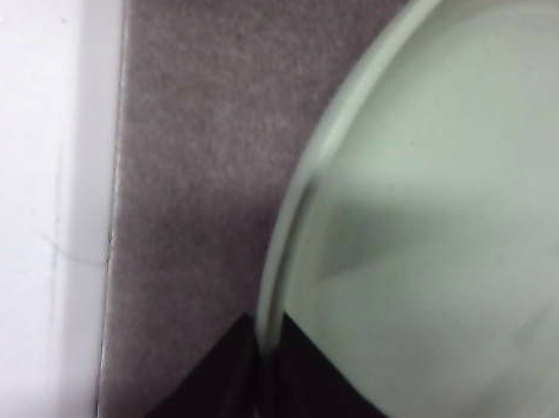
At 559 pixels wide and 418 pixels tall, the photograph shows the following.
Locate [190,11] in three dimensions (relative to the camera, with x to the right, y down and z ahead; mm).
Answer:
(-30, -67, 181)

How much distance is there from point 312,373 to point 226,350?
1.8 cm

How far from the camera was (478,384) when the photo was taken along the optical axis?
169mm

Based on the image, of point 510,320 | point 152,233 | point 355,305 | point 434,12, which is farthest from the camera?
point 152,233

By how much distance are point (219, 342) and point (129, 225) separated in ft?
0.305

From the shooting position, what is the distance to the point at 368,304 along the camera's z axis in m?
0.140

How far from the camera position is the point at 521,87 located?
0.138 m

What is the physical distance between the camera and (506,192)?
0.491 ft

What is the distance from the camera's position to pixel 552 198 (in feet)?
0.518

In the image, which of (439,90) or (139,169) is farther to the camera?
(139,169)

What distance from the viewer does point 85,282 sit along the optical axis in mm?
185

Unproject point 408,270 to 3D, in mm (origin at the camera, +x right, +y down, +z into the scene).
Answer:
(34, 16, 143)

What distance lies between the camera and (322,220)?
0.408 feet

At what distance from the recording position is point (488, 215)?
0.491 feet

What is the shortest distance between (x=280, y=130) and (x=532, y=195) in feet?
0.285

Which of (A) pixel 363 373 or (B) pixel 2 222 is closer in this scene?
(A) pixel 363 373

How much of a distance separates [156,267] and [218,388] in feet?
0.362

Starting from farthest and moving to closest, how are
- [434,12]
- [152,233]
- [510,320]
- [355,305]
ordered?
1. [152,233]
2. [510,320]
3. [355,305]
4. [434,12]

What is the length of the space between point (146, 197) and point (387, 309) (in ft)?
0.301

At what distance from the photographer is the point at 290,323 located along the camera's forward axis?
0.371 feet

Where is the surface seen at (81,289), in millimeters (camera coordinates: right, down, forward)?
(-69, 28, 185)

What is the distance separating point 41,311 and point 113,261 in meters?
0.029
